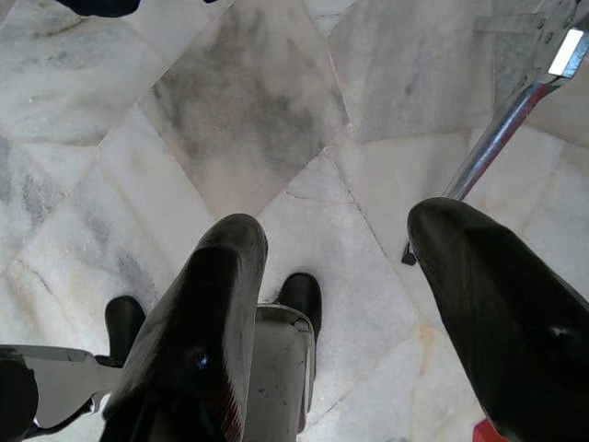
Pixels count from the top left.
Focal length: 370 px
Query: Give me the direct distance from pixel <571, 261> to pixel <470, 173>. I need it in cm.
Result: around 28.5 cm
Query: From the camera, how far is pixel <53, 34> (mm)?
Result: around 706 mm
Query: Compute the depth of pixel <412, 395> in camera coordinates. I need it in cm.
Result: around 62.7 cm
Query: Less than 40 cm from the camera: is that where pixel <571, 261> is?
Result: no
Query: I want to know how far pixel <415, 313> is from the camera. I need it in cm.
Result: around 62.7 cm
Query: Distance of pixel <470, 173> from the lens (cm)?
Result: around 48.3 cm
